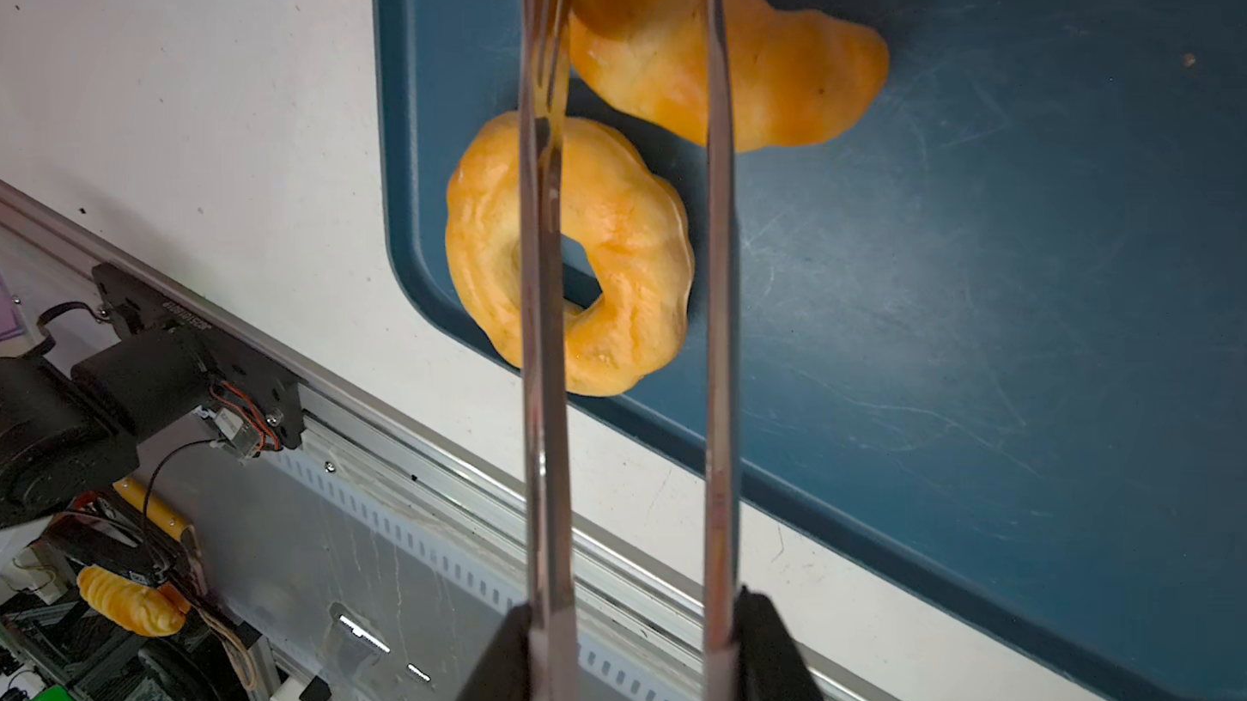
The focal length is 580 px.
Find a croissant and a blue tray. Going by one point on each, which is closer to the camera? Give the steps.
Croissant: pixel (139, 607), depth ≈ 67.1 cm
Blue tray: pixel (1113, 292), depth ≈ 16.2 cm
Compare the depths: 16.2 < 67.1
Answer: blue tray
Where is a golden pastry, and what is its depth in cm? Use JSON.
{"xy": [620, 206], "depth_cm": 18.9}
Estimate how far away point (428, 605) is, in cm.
46.0
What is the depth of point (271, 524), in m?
0.529
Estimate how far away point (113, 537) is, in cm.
62.8
